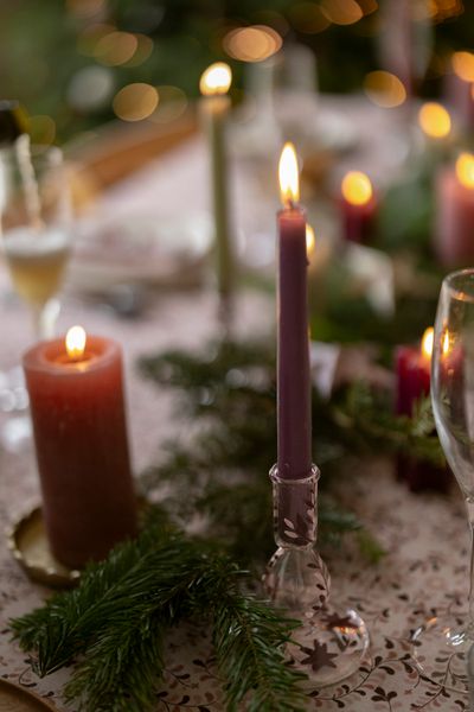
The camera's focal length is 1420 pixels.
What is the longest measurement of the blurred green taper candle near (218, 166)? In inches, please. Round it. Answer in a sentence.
The overall length of the blurred green taper candle near (218, 166) works out to 8 inches.

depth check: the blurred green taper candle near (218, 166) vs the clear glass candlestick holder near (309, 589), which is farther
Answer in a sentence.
Ranking the blurred green taper candle near (218, 166) and the clear glass candlestick holder near (309, 589) by depth, the farther comes out as the blurred green taper candle.

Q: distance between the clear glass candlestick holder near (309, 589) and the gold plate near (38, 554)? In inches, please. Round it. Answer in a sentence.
From the clear glass candlestick holder near (309, 589) to the gold plate near (38, 554) it is 9 inches.

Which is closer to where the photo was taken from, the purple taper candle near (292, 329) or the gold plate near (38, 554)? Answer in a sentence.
Weighing the purple taper candle near (292, 329) against the gold plate near (38, 554) for camera distance, the nearer is the purple taper candle.

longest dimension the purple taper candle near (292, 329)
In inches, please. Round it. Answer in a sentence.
The length of the purple taper candle near (292, 329) is about 9 inches.

